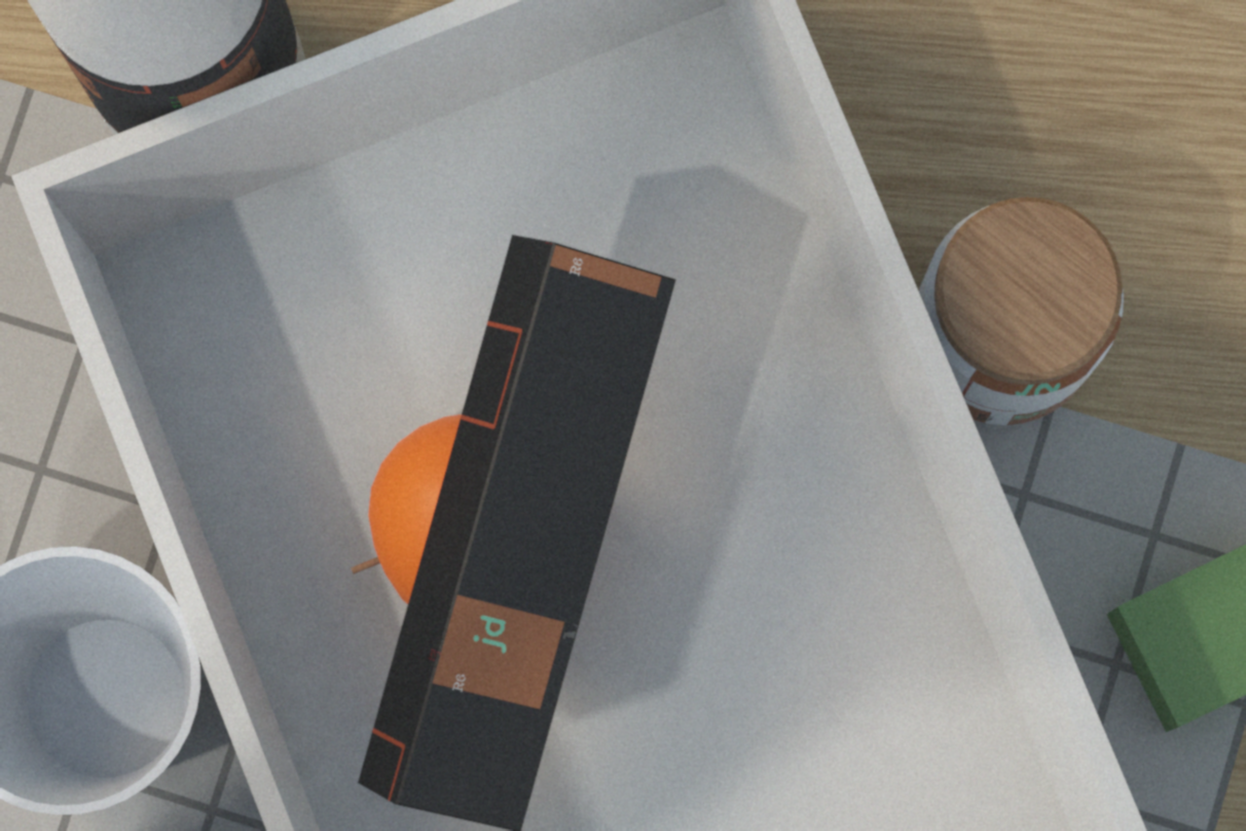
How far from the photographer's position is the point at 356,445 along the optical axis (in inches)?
52.10

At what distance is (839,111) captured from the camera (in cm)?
122.1

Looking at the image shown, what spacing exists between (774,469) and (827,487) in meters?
0.020

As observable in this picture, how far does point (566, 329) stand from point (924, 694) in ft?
0.672

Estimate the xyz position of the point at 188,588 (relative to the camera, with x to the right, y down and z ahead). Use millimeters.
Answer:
(-140, 56, 1199)

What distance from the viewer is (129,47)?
3.776 feet

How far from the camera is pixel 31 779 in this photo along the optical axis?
1.254 m

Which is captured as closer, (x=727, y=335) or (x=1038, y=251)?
(x=1038, y=251)

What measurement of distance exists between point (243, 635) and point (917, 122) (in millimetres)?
304

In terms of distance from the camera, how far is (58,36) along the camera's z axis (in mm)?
1160

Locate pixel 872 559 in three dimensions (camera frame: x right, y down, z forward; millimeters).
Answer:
(88, 51, 1317)

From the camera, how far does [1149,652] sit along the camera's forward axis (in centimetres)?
128.4

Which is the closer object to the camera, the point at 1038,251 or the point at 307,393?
the point at 1038,251

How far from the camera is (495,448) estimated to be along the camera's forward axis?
1.203 m

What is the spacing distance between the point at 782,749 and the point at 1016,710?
0.275 ft

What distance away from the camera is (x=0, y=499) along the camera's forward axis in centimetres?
132.4

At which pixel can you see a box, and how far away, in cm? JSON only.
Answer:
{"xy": [516, 533], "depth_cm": 120.9}
